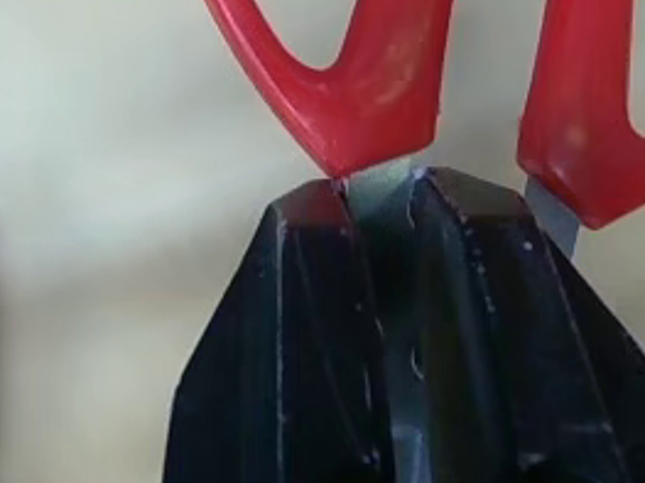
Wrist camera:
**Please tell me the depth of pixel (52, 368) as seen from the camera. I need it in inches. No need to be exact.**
~8 inches

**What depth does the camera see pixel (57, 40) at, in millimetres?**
~237 millimetres

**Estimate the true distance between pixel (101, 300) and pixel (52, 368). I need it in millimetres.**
~17 millimetres

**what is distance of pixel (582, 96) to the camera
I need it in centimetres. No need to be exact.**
~10 centimetres

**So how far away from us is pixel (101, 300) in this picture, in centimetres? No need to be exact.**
~21 centimetres

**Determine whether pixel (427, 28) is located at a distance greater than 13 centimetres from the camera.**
no

